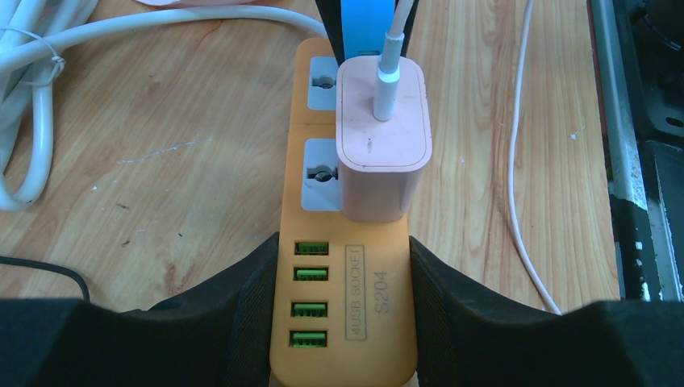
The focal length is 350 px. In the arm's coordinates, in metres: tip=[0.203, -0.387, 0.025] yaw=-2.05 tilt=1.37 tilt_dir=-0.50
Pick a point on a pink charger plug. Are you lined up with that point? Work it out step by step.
Pink charger plug: at (383, 147)
Going straight down, the gripper lands at: (346, 240)
Gap right in the picture: about 0.005 m
Gap up in the picture: about 0.004 m
Picture right, in the arm's axes = (cos(yaw), sin(yaw)) = (cos(-2.05), sin(-2.05)) = (-0.461, -0.887)
Picture up, in the arm's axes = (-sin(yaw), cos(yaw)) = (0.887, -0.461)
Move = gap right * picture right + gap up * picture up = 0.005 * (-0.461, -0.887) + 0.004 * (0.887, -0.461) = (0.001, -0.006) m
Goal = tip + move = (0.203, -0.387) + (0.001, -0.006) = (0.204, -0.393) m
Distance to move = sqrt(0.001^2 + (-0.006)^2) = 0.006 m
Lined up (within 0.02 m)? 0.006 < 0.02, so yes
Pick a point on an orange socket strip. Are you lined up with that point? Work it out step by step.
Orange socket strip: at (345, 346)
Going straight down, the gripper lands at: (346, 240)
Gap right in the picture: about -0.001 m
Gap up in the picture: about -0.043 m
Picture right, in the arm's axes = (cos(yaw), sin(yaw)) = (cos(-2.05), sin(-2.05)) = (-0.461, -0.887)
Picture up, in the arm's axes = (-sin(yaw), cos(yaw)) = (0.887, -0.461)
Move = gap right * picture right + gap up * picture up = -0.001 * (-0.461, -0.887) + (-0.043) * (0.887, -0.461) = (-0.038, 0.021) m
Goal = tip + move = (0.203, -0.387) + (-0.038, 0.021) = (0.165, -0.366) m
Distance to move = sqrt((-0.038)^2 + 0.021^2) = 0.043 m
Lined up (within 0.02 m)? 0.043 >= 0.02, so no
